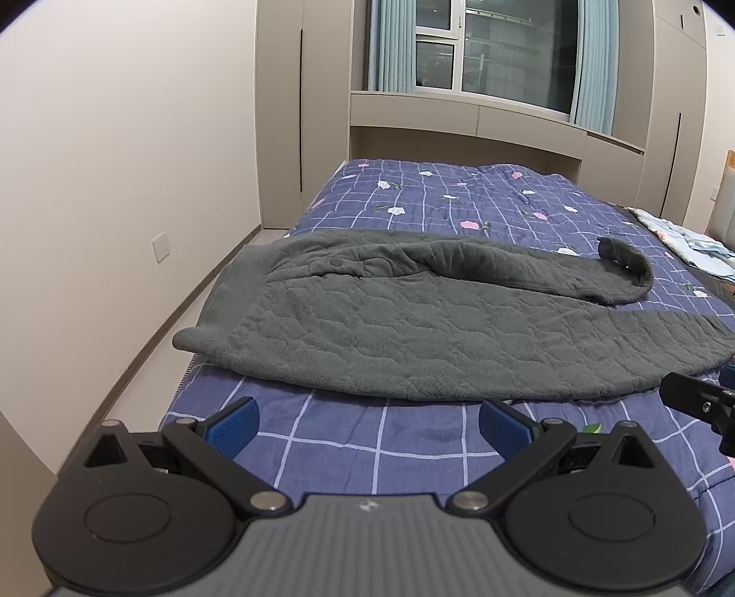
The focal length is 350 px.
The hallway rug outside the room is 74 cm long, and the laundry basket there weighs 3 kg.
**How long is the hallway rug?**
74 cm long

**Say how far the spot at (200, 294) is from the purple checked quilt at pixel (366, 451).**
Best guess: 139.6 cm.

**Depth of the spot at (494, 438) from the viewer?**
Its depth is about 11.6 cm.

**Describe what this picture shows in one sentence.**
A two-fingered gripper faces a bed with a grey quilted blanket laid over a blue-purple checked cover, with cupboards and a curtained window behind.

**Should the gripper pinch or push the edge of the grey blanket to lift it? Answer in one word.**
Pinch

**Are the camera and the purple checked quilt at pixel (366, 451) less than 10 cm apart?**
No

**Estimate the camera's range to the spot at (515, 460).**
7.0 cm, roughly.

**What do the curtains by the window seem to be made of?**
They seem to be made of light blue fabric.

